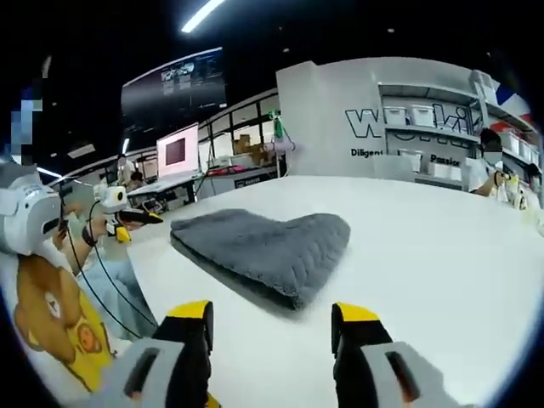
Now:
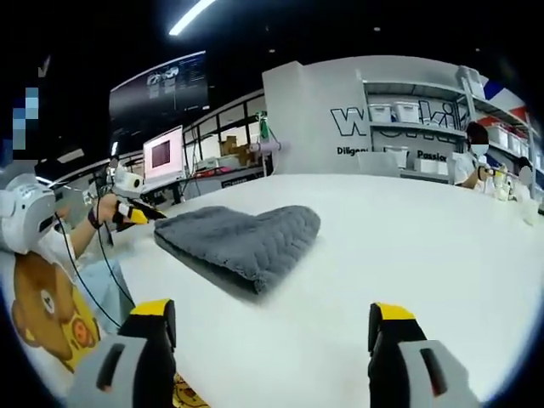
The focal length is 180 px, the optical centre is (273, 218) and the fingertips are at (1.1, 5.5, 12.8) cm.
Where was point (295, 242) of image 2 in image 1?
[330, 255]
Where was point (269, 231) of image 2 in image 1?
[302, 242]
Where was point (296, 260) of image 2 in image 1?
[330, 272]
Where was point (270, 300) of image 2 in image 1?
[308, 316]
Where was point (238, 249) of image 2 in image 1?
[272, 262]
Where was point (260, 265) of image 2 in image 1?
[298, 280]
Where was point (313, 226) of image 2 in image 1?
[344, 236]
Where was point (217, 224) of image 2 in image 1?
[241, 230]
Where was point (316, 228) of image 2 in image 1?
[347, 237]
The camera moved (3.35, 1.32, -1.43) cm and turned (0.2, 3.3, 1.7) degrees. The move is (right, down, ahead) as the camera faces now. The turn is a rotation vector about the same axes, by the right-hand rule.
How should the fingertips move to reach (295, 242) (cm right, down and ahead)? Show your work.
Same point in image 1: (330, 255)
Lens distortion: too large to triangulate
Estimated depth: about 25.0 cm
Right of the camera: about 3.1 cm
Down from the camera: about 3.5 cm
Offset = (right, down, depth) - fingertips = (3.1, 3.5, 25.0) - (1.1, 5.5, 12.8) = (2.0, -2.0, 12.2) cm
Would closing now pinch that exact spot? no
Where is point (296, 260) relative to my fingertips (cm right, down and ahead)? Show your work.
Same point in image 1: (330, 272)
Lens distortion: too large to triangulate
Estimated depth: about 24.0 cm
Right of the camera: about 3.1 cm
Down from the camera: about 5.8 cm
Offset = (right, down, depth) - fingertips = (3.1, 5.8, 24.0) - (1.1, 5.5, 12.8) = (2.0, 0.3, 11.2) cm
Would closing now pinch that exact spot? no
